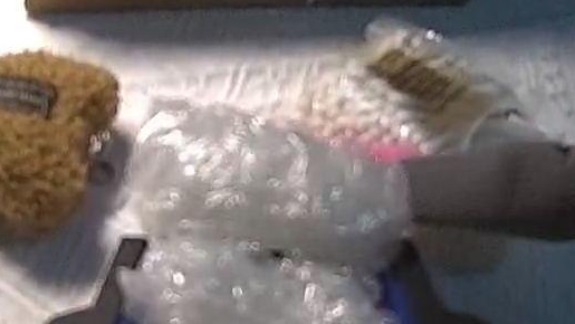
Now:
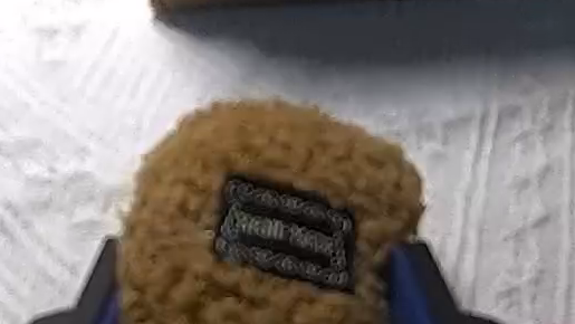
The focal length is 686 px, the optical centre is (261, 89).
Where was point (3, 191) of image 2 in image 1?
out of view
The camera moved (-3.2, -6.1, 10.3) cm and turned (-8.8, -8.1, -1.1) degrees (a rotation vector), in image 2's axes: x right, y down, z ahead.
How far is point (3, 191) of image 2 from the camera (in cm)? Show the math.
In image 1: out of view, so can't triangulate
Depth by eye ≈ 15.6 cm
